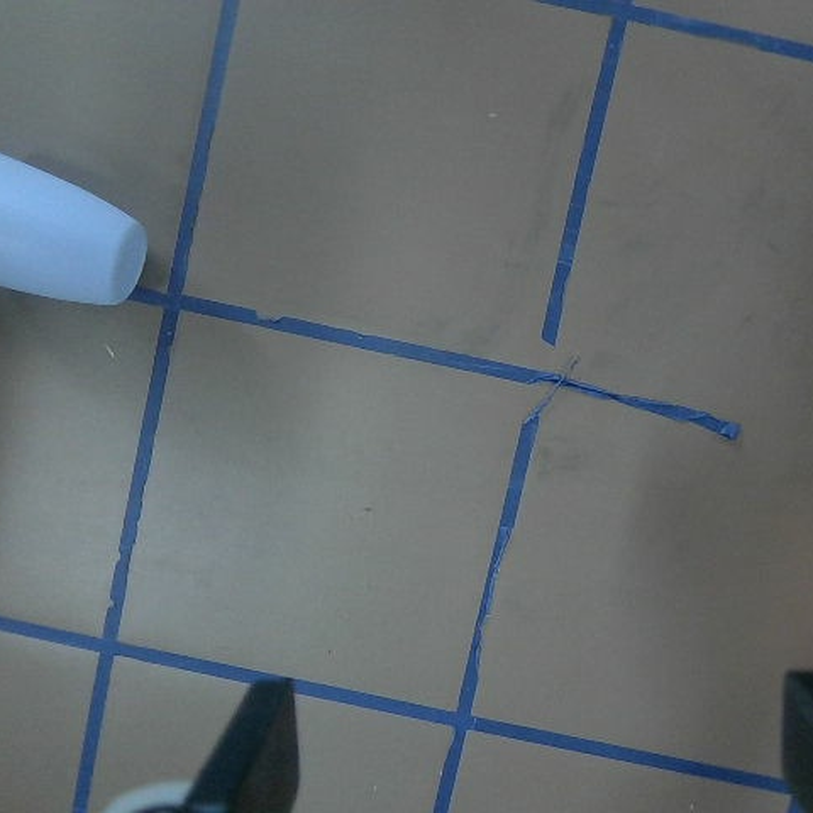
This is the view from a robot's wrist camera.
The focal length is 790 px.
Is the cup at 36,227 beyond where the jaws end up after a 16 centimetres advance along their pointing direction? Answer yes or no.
yes
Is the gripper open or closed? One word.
Open
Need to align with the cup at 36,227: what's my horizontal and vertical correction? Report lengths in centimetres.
26 centimetres left and 13 centimetres up.
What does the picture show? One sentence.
A pale blue cup-like object lies on its side on a grey-brown surface marked with a grid of blue tape, with dark gripper fingers at the bottom and part of a pale rounded object beside one of them.
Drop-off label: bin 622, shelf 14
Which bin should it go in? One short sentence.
It should go in bin 622.
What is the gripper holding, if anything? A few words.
Nothing that can be seen
